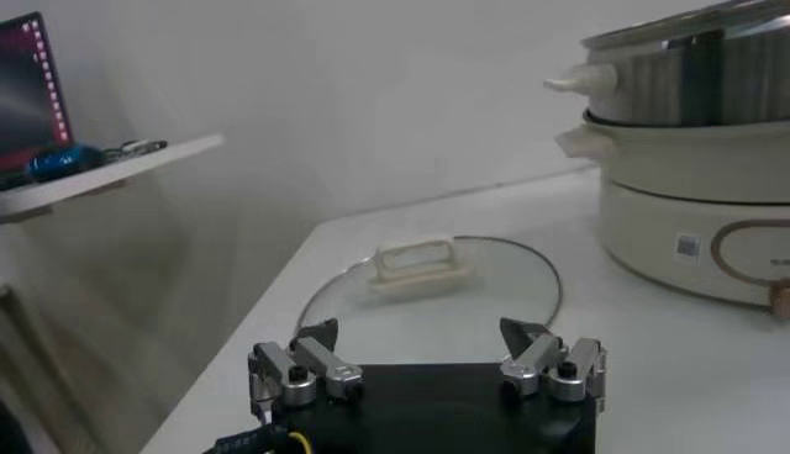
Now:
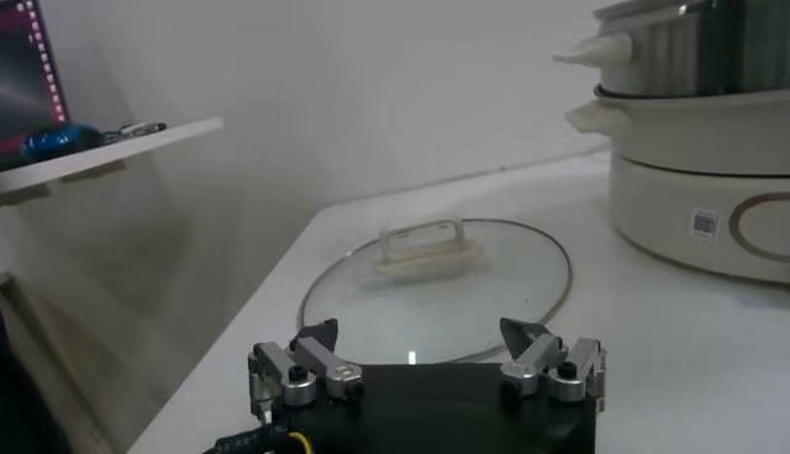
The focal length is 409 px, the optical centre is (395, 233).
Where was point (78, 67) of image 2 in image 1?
[80, 84]
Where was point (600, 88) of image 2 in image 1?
[588, 112]
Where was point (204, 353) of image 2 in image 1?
[201, 366]
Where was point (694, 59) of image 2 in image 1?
[674, 92]
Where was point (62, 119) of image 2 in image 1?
[64, 137]
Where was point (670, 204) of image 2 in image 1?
[656, 227]
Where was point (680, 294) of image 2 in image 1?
[666, 315]
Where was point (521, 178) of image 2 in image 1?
[515, 194]
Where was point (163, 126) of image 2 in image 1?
[164, 144]
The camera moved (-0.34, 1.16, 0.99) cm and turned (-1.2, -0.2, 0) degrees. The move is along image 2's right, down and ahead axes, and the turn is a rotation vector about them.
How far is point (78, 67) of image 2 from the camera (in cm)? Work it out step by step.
In image 1: (80, 84)
Lens distortion: small
Without the rotation = (80, 84) rotated by (1.2, 0.2, 0) degrees = (80, 75)
Shift in y = 75 - 67 = 8 px, too small to triangulate
Depth by eye ≈ 75.9 cm
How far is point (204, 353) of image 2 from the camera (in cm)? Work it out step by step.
In image 1: (201, 366)
Lens distortion: small
Without the rotation = (201, 366) rotated by (1.2, 0.2, 0) degrees = (204, 356)
Shift in y = 356 - 353 = 3 px, too small to triangulate
Depth by eye ≈ 99.7 cm
